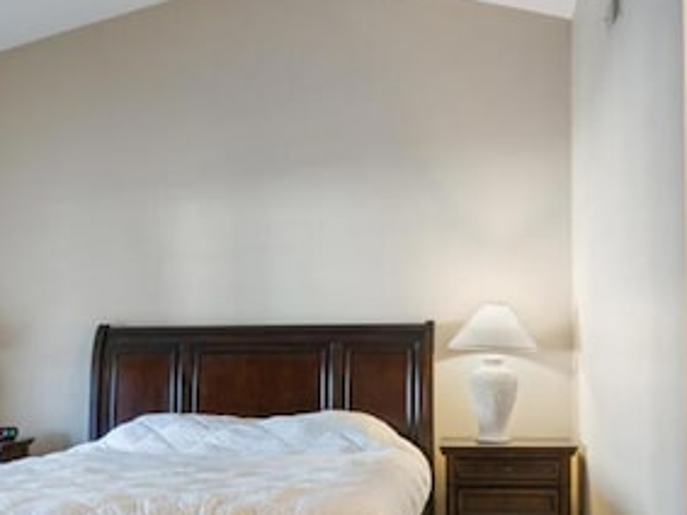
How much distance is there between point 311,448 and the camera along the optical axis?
13.7ft

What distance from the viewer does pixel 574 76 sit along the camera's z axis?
487 centimetres

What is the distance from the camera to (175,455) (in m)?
4.10

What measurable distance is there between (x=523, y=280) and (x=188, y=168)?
6.81 ft

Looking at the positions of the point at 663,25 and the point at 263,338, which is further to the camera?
the point at 263,338

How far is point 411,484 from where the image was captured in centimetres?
359

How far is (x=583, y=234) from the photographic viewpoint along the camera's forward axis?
4475mm

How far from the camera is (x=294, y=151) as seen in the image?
5204mm

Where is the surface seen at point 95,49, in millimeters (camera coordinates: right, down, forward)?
(-1475, -1224, 5452)

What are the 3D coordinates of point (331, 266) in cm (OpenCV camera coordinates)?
(-7, 6, 508)

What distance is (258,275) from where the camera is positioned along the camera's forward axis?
5129mm

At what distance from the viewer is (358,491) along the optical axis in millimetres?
2903

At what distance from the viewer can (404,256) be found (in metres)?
5.03

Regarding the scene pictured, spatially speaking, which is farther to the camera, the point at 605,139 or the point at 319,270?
the point at 319,270

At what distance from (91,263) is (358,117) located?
1810mm

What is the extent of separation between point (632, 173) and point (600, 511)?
168 cm

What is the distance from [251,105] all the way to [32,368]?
2036 millimetres

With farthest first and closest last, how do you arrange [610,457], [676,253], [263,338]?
[263,338] > [610,457] > [676,253]

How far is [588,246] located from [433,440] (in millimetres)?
1361

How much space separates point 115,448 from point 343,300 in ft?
4.99

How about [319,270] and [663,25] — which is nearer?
[663,25]

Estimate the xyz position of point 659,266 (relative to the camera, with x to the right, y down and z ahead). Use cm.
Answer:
(98, 3, 268)

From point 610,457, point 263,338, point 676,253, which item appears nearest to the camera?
point 676,253
